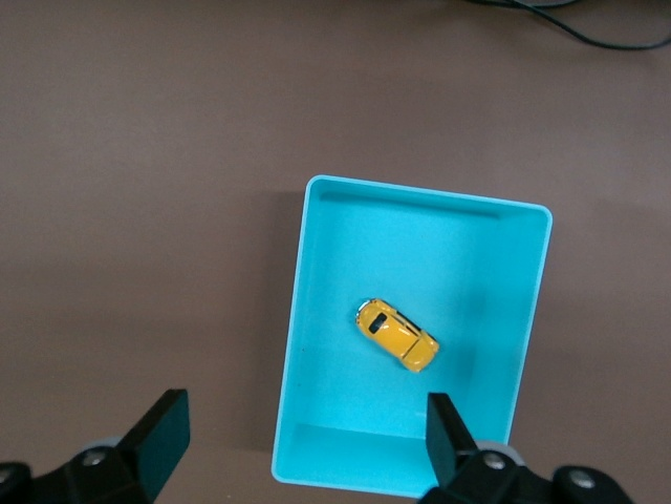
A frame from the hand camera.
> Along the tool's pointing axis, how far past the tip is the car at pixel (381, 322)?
I'd say 11.8 inches.
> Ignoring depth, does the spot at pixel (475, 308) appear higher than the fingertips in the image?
Yes.
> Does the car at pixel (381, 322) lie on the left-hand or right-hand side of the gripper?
My answer: right.
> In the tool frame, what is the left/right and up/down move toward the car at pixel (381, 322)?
It's 2.5 inches to the right and 2.2 inches down in the gripper's frame.
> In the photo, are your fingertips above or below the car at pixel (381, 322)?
The fingertips appear below the car at pixel (381, 322) in the photo.
